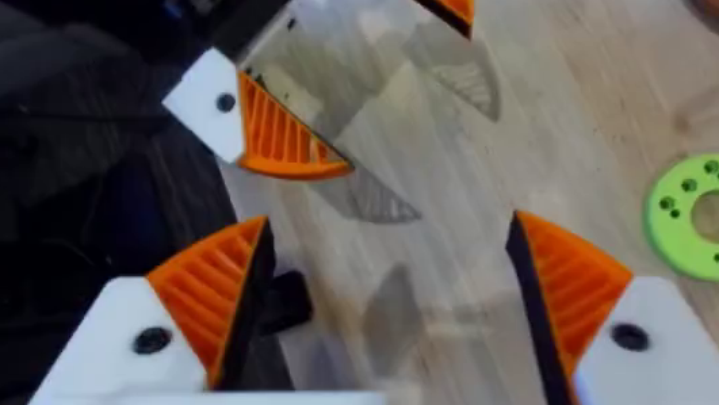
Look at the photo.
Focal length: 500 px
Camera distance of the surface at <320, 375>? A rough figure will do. ~42 centimeters
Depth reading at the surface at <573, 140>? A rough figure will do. ~39 centimeters
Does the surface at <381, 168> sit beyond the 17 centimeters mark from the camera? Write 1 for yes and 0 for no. 1
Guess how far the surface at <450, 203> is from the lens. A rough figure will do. ~41 centimeters
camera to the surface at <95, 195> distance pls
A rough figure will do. ~159 centimeters
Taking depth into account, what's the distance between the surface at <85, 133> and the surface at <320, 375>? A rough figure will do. ~153 centimeters
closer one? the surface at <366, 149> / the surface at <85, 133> the surface at <366, 149>
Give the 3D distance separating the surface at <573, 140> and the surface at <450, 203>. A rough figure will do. ~11 centimeters
